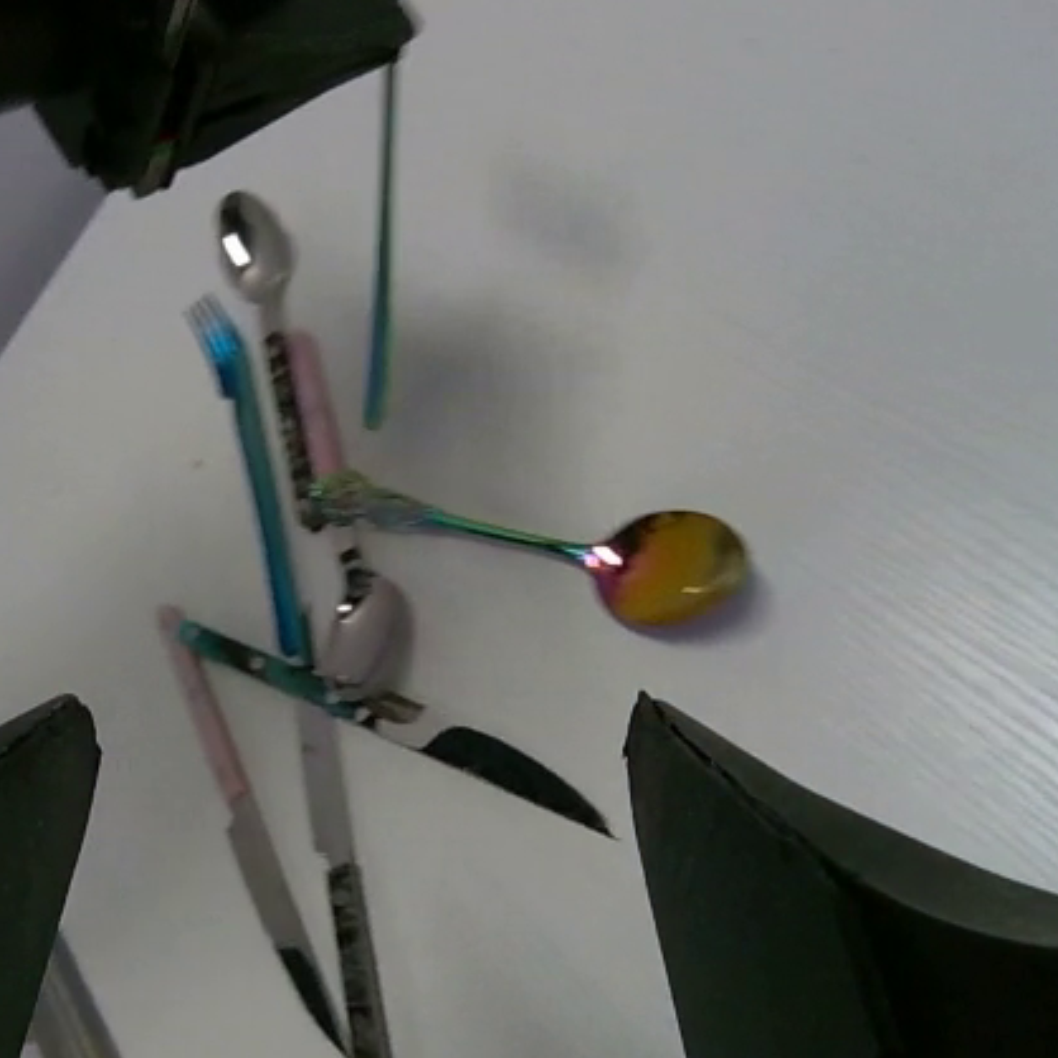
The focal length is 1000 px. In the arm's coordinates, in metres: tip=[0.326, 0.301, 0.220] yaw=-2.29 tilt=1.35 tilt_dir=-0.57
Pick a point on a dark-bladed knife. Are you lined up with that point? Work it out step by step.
Dark-bladed knife: pixel (517, 780)
Where the gripper would land, going straight down: (746, 889)
Offset right in the picture ≈ -0.076 m
Offset up in the picture ≈ 0.044 m
Picture right, in the arm's axes = (cos(yaw), sin(yaw)) = (cos(-2.29), sin(-2.29)) = (-0.659, -0.752)
Picture up, in the arm's axes = (-sin(yaw), cos(yaw)) = (0.752, -0.659)
Move = offset right * picture right + offset up * picture up = -0.076 * (-0.659, -0.752) + 0.044 * (0.752, -0.659) = (0.083, 0.028) m
New position = tip + move = (0.326, 0.301) + (0.083, 0.028) = (0.409, 0.329) m
Distance to move = sqrt(0.083^2 + 0.028^2) = 0.088 m
Lined up (within 0.02 m)? 0.088 >= 0.02, so no
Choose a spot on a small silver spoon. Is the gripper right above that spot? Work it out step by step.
Small silver spoon: pixel (256, 241)
Where the gripper would land, going straight down: (746, 889)
Offset right in the picture ≈ -0.197 m
Offset up in the picture ≈ 0.338 m
Picture right, in the arm's axes = (cos(yaw), sin(yaw)) = (cos(-2.29), sin(-2.29)) = (-0.659, -0.752)
Picture up, in the arm's axes = (-sin(yaw), cos(yaw)) = (0.752, -0.659)
Move = offset right * picture right + offset up * picture up = -0.197 * (-0.659, -0.752) + 0.338 * (0.752, -0.659) = (0.384, -0.075) m
New position = tip + move = (0.326, 0.301) + (0.384, -0.075) = (0.710, 0.226) m
Distance to move = sqrt(0.384^2 + (-0.075)^2) = 0.391 m
Lined up (within 0.02 m)? 0.391 >= 0.02, so no
